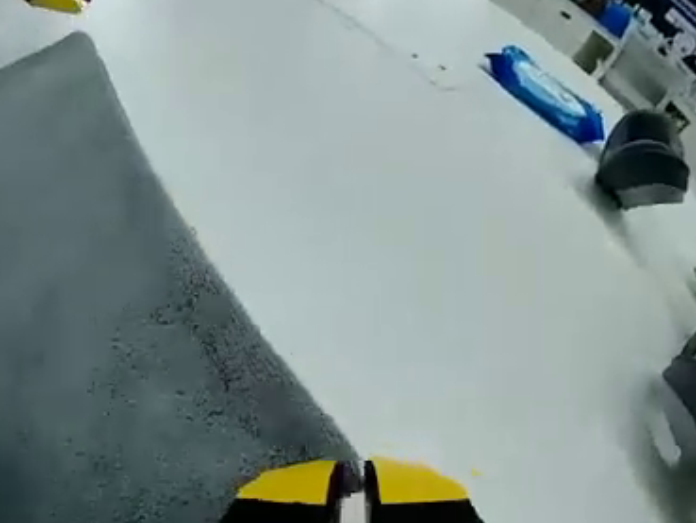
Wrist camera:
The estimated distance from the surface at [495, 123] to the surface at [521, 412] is 11 inches.
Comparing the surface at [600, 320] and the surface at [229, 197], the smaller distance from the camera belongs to the surface at [229, 197].
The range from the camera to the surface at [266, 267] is 8 inches.
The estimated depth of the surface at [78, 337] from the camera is 5 inches.
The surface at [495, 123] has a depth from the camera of 14 inches.
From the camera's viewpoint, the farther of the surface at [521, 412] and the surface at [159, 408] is the surface at [521, 412].
